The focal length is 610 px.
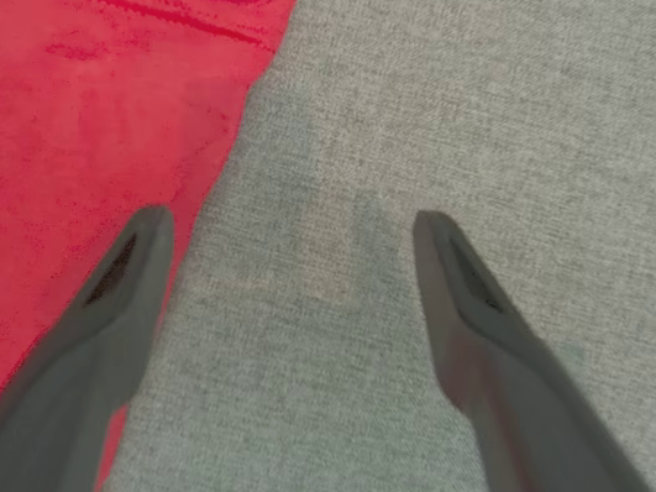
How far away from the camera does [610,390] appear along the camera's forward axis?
0.613ft

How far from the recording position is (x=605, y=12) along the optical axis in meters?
0.176

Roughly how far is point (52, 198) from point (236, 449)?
0.086 metres

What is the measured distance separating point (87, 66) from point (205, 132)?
0.037 metres

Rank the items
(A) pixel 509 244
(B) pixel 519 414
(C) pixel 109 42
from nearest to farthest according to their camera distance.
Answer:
(B) pixel 519 414, (C) pixel 109 42, (A) pixel 509 244

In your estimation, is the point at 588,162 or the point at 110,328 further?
the point at 588,162

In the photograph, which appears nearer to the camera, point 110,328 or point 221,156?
point 110,328

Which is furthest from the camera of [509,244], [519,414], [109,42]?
[509,244]

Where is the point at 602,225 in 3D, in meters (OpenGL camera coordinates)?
(0.077, 0.006, -0.181)

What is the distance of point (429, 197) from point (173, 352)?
0.272 feet

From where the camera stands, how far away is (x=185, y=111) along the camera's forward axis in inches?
6.35

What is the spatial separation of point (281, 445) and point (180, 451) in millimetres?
28

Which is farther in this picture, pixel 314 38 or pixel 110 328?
pixel 314 38

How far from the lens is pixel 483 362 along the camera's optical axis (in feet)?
0.274

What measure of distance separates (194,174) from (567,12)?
0.382 ft

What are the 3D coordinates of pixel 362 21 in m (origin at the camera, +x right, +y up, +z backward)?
(0.010, 0.063, -0.166)

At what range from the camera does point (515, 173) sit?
0.577 ft

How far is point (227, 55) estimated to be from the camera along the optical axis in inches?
6.33

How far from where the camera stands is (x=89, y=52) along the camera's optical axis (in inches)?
6.13

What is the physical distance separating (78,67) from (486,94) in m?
0.114

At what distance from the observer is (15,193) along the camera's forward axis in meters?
0.157

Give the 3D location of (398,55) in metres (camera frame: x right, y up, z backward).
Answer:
(0.020, 0.054, -0.168)

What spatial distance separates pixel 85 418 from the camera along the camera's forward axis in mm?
73
